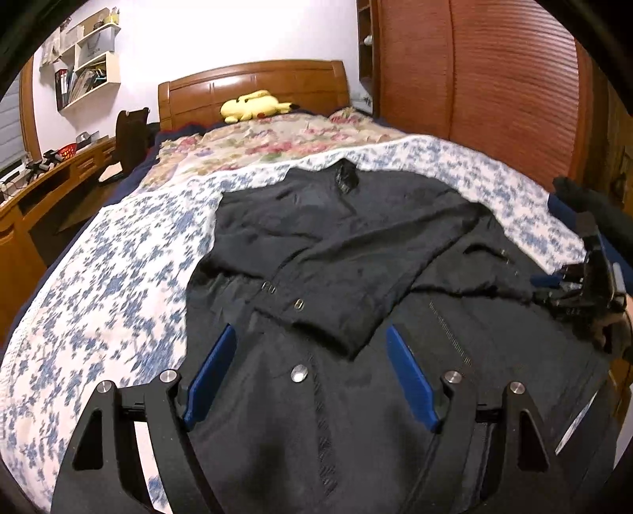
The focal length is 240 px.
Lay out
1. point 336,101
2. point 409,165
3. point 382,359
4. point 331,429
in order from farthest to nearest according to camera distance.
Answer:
point 336,101, point 409,165, point 382,359, point 331,429

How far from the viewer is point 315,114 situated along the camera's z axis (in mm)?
1345

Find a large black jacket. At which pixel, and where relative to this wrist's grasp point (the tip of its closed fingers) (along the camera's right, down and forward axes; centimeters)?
(347, 253), offset (4.4, -5.0, 15.1)

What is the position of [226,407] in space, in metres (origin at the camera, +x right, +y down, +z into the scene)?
(-0.065, 0.110, 0.160)

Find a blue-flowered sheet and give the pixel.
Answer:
[99,276]

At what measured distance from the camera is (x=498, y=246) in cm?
28.9

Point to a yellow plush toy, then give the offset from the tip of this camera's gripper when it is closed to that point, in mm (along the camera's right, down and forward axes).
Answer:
[253,106], offset (-349, -1016, 1111)

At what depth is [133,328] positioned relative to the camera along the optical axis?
0.768ft

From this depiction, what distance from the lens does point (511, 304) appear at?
217 millimetres

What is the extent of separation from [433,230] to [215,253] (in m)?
0.299

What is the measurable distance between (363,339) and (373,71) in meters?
1.669

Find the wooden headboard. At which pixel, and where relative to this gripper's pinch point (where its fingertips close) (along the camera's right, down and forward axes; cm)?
(253, 86), offset (-38.2, -124.3, 115.4)

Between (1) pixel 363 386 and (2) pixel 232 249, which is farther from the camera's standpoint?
(2) pixel 232 249

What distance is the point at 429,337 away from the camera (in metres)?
0.202

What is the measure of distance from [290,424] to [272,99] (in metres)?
1.643

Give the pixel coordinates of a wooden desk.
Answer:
(35, 186)

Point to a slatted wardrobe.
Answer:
(494, 79)

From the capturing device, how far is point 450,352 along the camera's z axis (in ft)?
0.611

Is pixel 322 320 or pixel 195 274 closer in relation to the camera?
pixel 322 320

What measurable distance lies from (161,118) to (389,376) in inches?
72.91

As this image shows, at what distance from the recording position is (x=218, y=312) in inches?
9.58

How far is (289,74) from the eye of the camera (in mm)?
1306

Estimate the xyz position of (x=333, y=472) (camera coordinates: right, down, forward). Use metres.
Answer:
(0.015, 0.134, 0.117)
